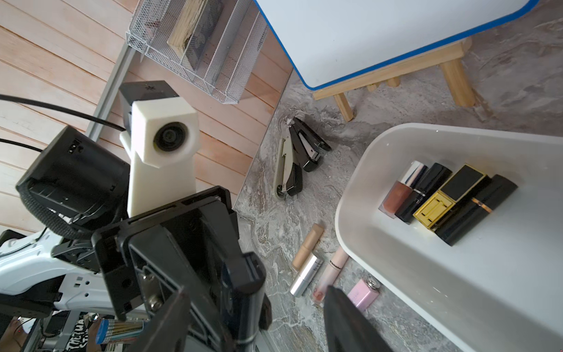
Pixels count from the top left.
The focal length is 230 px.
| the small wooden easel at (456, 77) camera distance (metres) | 0.287 |
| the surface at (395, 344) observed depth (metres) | 0.281 |
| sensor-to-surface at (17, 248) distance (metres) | 0.276 |
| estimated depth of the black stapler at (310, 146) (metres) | 0.497 |
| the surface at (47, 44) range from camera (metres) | 0.485 |
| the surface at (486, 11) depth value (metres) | 0.232 |
